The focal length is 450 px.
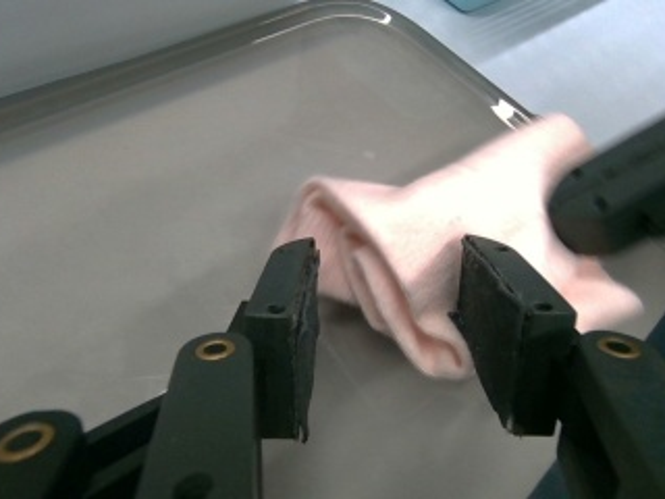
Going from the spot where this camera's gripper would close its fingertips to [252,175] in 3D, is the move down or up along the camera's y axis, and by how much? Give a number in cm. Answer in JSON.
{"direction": "up", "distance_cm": 3.0}

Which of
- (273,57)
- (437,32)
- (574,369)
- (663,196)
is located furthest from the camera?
(437,32)

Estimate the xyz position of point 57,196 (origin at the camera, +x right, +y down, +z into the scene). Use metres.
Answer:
(-0.078, -0.015, 0.129)

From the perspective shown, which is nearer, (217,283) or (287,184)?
(217,283)

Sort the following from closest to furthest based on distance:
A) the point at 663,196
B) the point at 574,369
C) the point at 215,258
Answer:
the point at 574,369 → the point at 663,196 → the point at 215,258

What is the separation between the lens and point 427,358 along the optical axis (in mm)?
96

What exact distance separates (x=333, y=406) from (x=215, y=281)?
46 mm

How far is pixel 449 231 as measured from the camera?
9.7cm

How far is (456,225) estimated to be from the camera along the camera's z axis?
98mm

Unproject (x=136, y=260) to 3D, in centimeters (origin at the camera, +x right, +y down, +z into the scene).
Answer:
(-5.3, 0.3, 12.3)

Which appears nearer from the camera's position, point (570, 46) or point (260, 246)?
point (260, 246)

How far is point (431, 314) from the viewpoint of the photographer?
95 mm

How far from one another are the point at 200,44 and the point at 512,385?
0.16 m

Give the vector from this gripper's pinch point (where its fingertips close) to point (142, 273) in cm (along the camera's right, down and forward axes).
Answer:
(-6.4, 0.0, 0.9)

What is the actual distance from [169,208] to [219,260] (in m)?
0.02

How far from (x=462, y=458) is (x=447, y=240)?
5.5 cm

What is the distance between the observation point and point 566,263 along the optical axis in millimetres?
102

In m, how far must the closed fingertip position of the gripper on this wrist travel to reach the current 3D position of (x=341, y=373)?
0.03

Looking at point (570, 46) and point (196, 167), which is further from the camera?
point (570, 46)

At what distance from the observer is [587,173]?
10.2cm

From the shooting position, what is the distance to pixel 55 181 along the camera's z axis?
13.1 cm

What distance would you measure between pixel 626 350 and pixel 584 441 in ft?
0.04

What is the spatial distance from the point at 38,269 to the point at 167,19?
9.6 cm

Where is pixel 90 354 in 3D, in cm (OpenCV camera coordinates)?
(-5.8, 2.5, 10.8)

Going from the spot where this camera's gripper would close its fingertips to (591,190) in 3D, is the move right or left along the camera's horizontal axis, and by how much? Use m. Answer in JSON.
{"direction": "right", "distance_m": 0.045}

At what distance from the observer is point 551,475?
111 millimetres

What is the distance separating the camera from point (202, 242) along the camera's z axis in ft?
0.42
